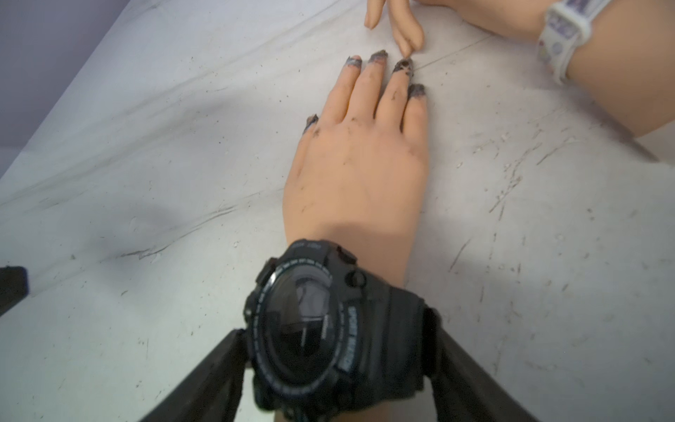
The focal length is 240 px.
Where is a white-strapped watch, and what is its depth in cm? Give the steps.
Position in the image: (570, 15)
Endpoints: (545, 20), (586, 42)
Apparent size = √((586 − 545)² + (42 − 20)²) = 47 px
True size ≈ 1.8 cm
Distance from the camera = focal length × true size ÷ apparent size = 240 × 1.8 ÷ 47 = 9.2 cm
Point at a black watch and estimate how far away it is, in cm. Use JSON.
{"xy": [334, 334], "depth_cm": 7.2}
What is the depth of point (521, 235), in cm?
11.8
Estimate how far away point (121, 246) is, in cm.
21.0
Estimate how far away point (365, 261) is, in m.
0.11
